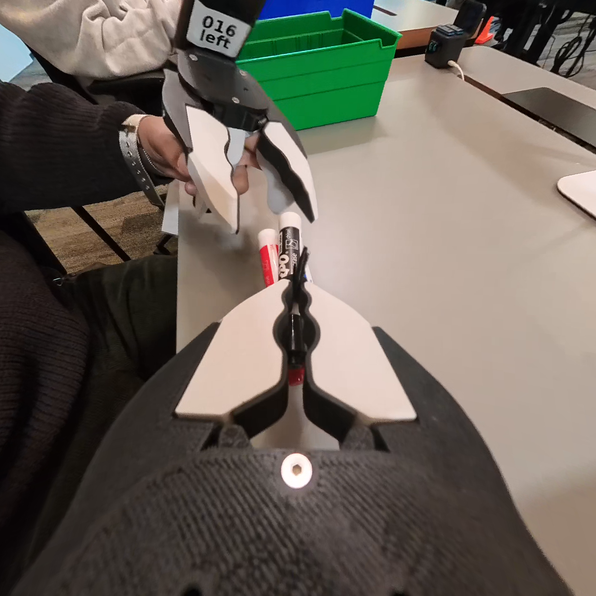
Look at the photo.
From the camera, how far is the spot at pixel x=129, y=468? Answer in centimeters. 5.4 cm.
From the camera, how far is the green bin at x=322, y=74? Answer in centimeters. 36.8 cm.
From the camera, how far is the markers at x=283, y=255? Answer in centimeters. 17.1 cm.
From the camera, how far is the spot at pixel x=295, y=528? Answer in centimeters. 4.3 cm.
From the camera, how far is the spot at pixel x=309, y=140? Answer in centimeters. 41.5 cm.
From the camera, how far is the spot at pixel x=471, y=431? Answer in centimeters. 6.2 cm.
